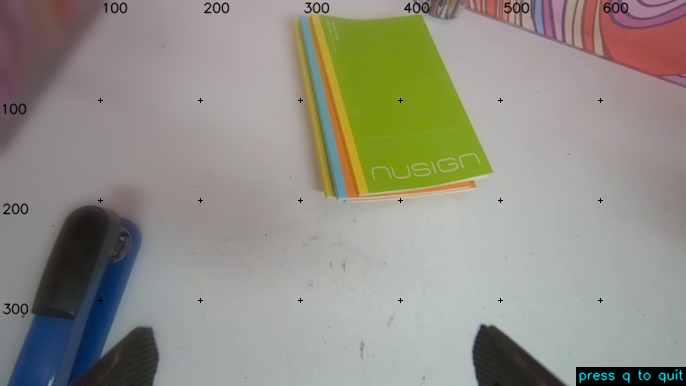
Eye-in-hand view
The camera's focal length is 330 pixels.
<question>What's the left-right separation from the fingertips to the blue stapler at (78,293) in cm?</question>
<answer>13.8 centimeters left</answer>
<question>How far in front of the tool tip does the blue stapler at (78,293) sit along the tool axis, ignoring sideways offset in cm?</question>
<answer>7.8 centimeters</answer>
